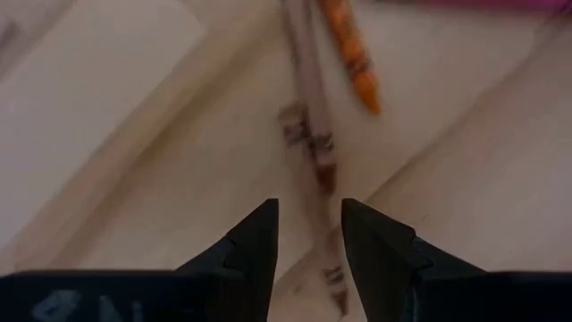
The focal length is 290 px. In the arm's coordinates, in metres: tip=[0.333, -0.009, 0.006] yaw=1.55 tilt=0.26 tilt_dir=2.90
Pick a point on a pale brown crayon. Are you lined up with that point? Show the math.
Pale brown crayon: pixel (314, 182)
Going straight down, the gripper lands at: (310, 205)
Gap right in the image ≈ 0.001 m
Gap up in the image ≈ 0.010 m
Image right, in the arm's axes = (cos(yaw), sin(yaw)) = (cos(1.55), sin(1.55)) = (0.021, 1.000)
Image up, in the arm's axes = (-sin(yaw), cos(yaw)) = (-1.000, 0.021)
Move = gap right × image right + gap up × image up = 0.001 × (0.021, 1.000) + 0.010 × (-1.000, 0.021) = (-0.010, 0.001) m
Goal = tip + move = (0.333, -0.009) + (-0.010, 0.001) = (0.323, -0.008) m
Length of the move = √((-0.010)² + 0.001²) = 0.010 m
Lined up (within 0.02 m)? 0.010 < 0.02, so yes
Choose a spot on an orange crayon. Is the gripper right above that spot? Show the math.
Orange crayon: pixel (352, 54)
Going straight down, the gripper lands at: (310, 205)
Gap right in the image ≈ 0.015 m
Gap up in the image ≈ 0.060 m
Image right, in the arm's axes = (cos(yaw), sin(yaw)) = (cos(1.55), sin(1.55)) = (0.021, 1.000)
Image up, in the arm's axes = (-sin(yaw), cos(yaw)) = (-1.000, 0.021)
Move = gap right × image right + gap up × image up = 0.015 × (0.021, 1.000) + 0.060 × (-1.000, 0.021) = (-0.060, 0.016) m
Goal = tip + move = (0.333, -0.009) + (-0.060, 0.016) = (0.273, 0.007) m
Length of the move = √((-0.060)² + 0.016²) = 0.062 m
Lined up (within 0.02 m)? 0.062 ≥ 0.02, so no
